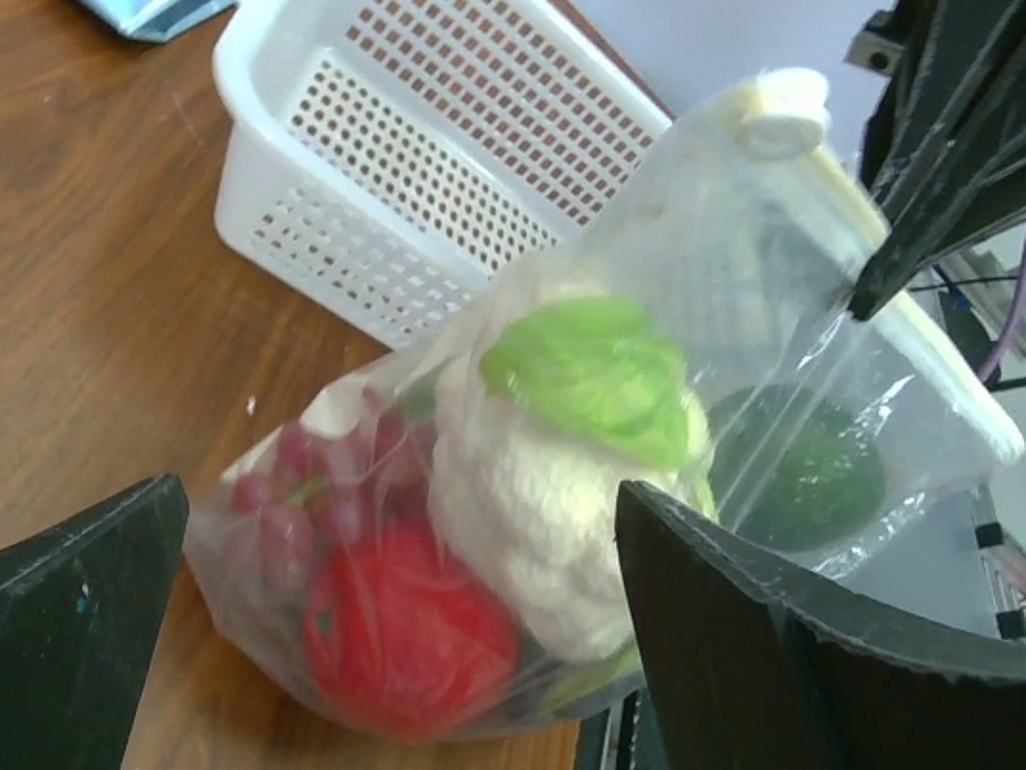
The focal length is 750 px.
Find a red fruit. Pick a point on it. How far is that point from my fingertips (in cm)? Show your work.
Where the fingertips would meet: at (398, 501), depth ≈ 14.8 cm
Red fruit: at (412, 644), depth ≈ 21.4 cm
Forward = object depth − fingertip depth = 21.4 − 14.8 = 6.6 cm
Right of the fingertips ≈ 0.0 cm
Down from the fingertips ≈ 5.2 cm
Distance = √(forward² + right² + down²) = √(6.6² + 0.0² + 5.2²) = 8.4 cm
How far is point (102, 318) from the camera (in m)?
0.310
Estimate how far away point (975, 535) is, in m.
0.840
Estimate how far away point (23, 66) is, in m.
0.337
